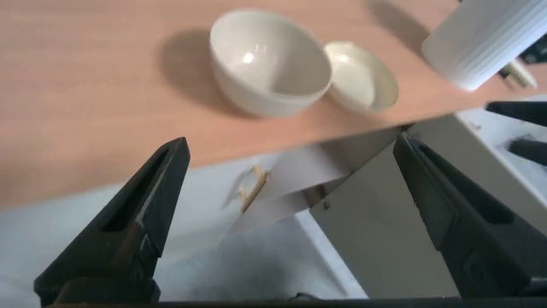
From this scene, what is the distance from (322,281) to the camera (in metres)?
1.07

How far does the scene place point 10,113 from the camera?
9.58 inches

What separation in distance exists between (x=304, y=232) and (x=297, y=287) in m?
0.21

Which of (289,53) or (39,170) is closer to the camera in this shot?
(39,170)

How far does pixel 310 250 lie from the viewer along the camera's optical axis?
3.644ft

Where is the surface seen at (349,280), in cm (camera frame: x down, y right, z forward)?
(49.3, 30.6, 111.9)

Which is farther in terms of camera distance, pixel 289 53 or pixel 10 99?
pixel 289 53

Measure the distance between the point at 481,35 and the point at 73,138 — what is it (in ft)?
2.13

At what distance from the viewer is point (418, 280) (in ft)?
2.51

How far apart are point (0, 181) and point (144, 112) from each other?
127 mm

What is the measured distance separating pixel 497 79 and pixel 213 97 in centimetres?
76.2

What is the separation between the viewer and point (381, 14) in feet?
2.20

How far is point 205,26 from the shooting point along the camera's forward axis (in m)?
0.40

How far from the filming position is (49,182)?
0.23 metres

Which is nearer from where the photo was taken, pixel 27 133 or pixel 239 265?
pixel 27 133

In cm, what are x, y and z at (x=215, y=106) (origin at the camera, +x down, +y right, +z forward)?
(-6.0, -6.8, 32.9)

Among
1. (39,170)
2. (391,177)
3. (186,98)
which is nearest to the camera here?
(39,170)

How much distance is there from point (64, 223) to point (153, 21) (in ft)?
0.89

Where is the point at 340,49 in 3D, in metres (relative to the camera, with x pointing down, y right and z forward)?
(-0.176, 0.109, 0.455)

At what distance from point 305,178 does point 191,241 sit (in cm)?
33.8

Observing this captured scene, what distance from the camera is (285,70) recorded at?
0.38 m

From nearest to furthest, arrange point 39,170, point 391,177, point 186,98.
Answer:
1. point 39,170
2. point 186,98
3. point 391,177

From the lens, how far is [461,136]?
56.6 centimetres
